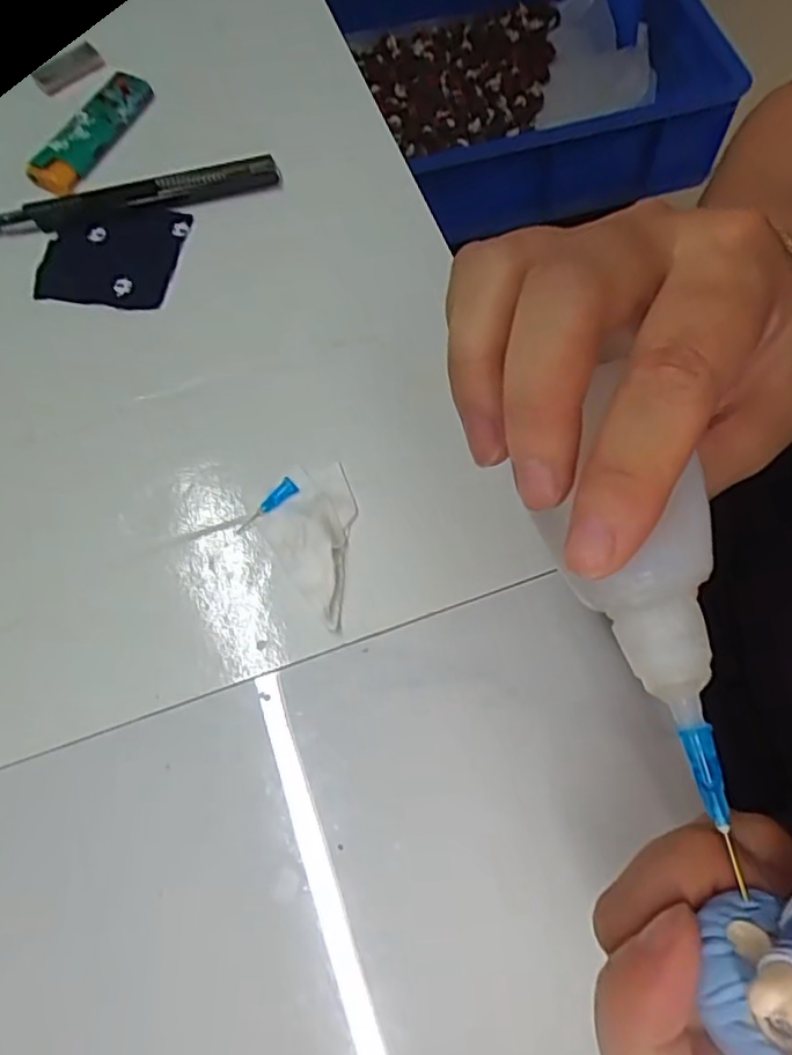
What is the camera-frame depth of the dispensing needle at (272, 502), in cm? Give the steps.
Edge pixels: (292, 480), (238, 534)
Physical size across the line of sight ~ 3.1 cm
Size in the image = sqrt((292 - 238)**2 + (534 - 480)**2) = 76 px
Focal length ~ 700 px
Distance = focal length * physical size / size in the image = 700 * 3.1 / 76 = 28.6 cm
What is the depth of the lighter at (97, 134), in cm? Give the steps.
Edge pixels: (144, 80), (39, 188)
Physical size across the line of sight ~ 7.6 cm
Size in the image = sqrt((144 - 39)**2 + (188 - 80)**2) = 151 px
Distance = focal length * physical size / size in the image = 700 * 7.6 / 151 = 35.2 cm
